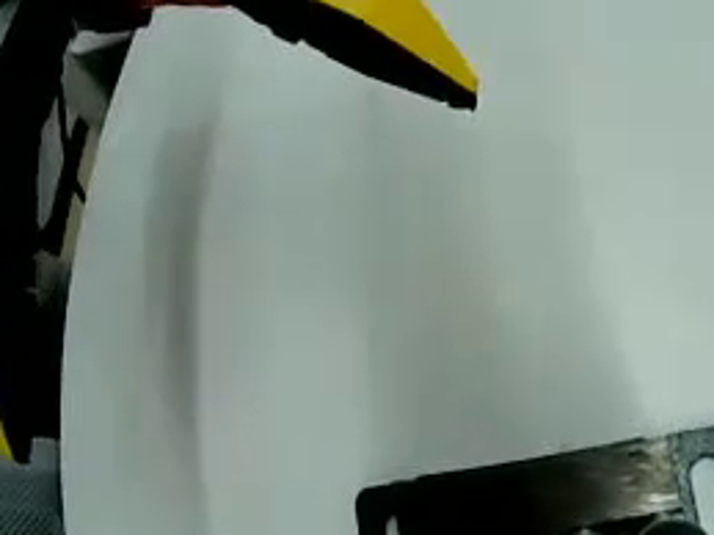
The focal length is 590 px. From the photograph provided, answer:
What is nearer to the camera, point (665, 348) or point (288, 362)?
point (665, 348)

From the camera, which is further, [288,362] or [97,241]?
[97,241]

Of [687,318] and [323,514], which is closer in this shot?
[687,318]

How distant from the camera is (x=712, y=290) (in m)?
0.180

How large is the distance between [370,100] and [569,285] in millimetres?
135

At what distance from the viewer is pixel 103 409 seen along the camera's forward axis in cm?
27.8

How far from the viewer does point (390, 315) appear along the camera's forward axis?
0.748 feet

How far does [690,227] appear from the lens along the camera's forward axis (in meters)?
0.192

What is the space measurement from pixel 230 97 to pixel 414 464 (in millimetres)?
224

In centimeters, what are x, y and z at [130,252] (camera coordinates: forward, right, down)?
(30.7, -12.7, -0.9)

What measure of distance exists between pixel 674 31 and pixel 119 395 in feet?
1.049

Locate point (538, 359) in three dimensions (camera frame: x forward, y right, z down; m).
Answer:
(0.197, 0.064, 0.033)

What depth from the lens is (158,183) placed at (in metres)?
0.318

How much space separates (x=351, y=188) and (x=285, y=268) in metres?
0.045

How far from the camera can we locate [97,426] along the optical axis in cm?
27.6

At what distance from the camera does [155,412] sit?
26.2 cm

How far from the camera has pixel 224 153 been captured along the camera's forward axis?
30.3 centimetres

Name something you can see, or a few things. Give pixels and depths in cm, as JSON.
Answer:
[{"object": "vise", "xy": [516, 506], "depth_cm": 14.2}]
